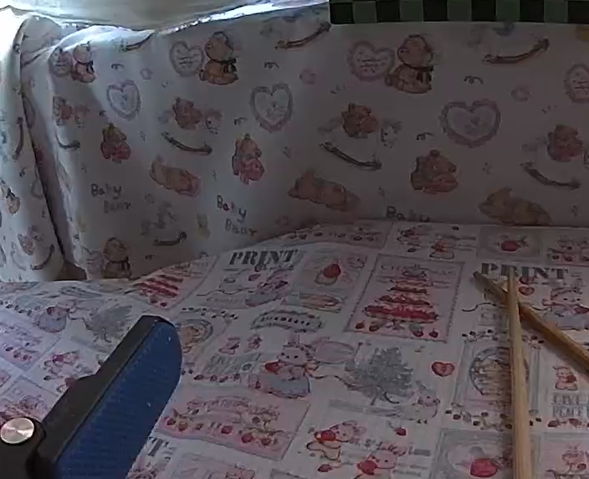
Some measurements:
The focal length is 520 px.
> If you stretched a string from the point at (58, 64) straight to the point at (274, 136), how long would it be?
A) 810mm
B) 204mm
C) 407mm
B
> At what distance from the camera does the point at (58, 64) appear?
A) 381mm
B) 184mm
A
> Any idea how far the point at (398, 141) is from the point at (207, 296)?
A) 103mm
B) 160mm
B
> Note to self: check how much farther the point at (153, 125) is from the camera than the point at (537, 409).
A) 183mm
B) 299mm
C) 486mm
A
